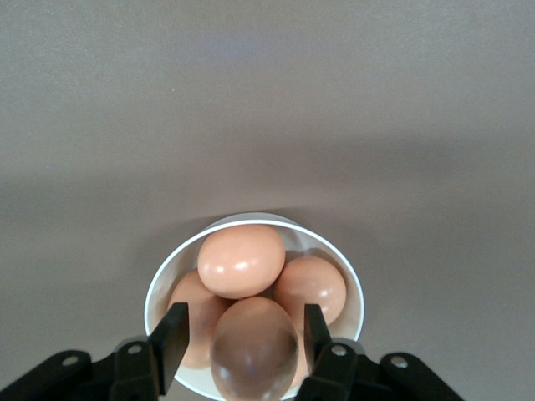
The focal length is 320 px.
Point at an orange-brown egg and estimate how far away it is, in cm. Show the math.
Position in the image: (255, 336)
Edges: (211, 348), (297, 348)
Size in pixels = 297 - 211 = 86 px
Actual size ≈ 3.8 cm
Depth = focal length × actual size / size in pixels = 320 × 3.8 / 86 = 14.1 cm
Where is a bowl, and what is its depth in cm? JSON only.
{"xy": [302, 242], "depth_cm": 19.1}
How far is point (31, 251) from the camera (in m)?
0.199
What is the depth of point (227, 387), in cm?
13.7
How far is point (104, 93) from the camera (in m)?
0.175
